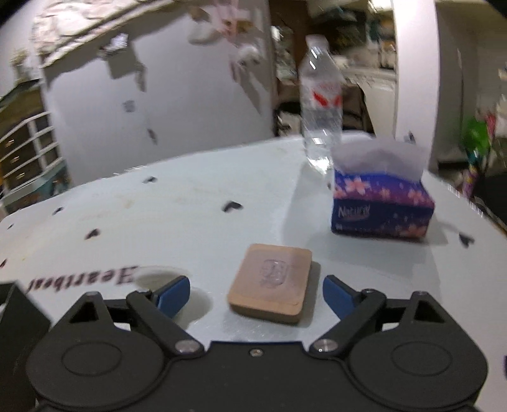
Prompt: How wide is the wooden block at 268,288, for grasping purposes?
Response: 6.1 cm

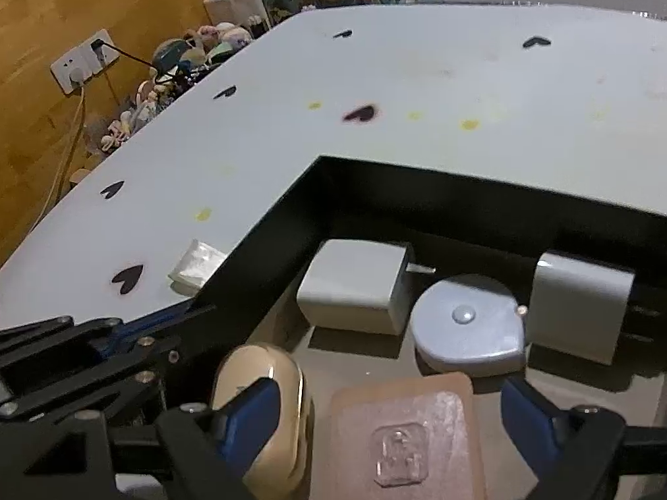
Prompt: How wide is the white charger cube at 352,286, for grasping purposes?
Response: 5.5 cm

